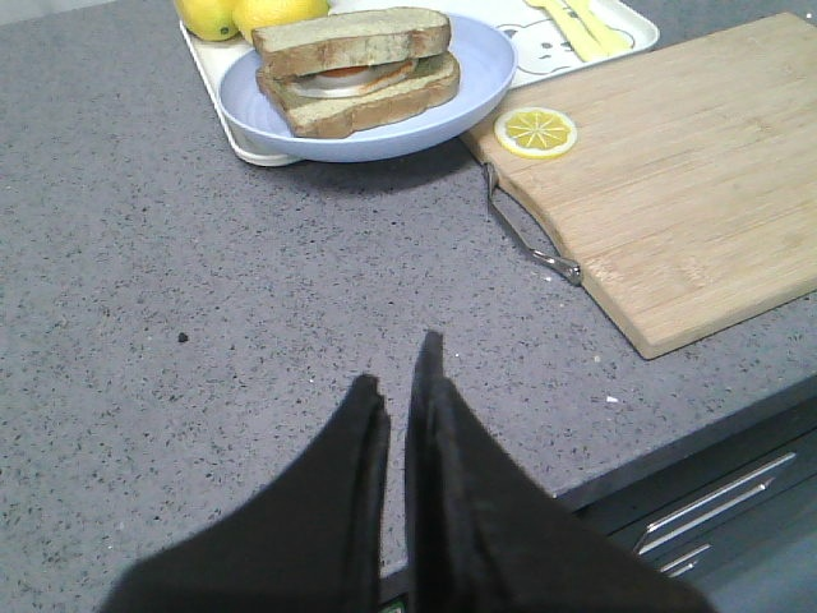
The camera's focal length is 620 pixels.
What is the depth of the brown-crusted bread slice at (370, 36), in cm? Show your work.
Actual size ~ 13.3 cm
Edges: (260, 53), (449, 25)
Size in the image = sqrt((449 - 260)**2 + (53 - 25)**2) = 191 px
Depth = focal length * actual size / size in the image = 620 * 13.3 / 191 = 43.2 cm
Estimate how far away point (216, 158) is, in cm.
47.2
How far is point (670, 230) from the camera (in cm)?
38.0
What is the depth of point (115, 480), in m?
0.307
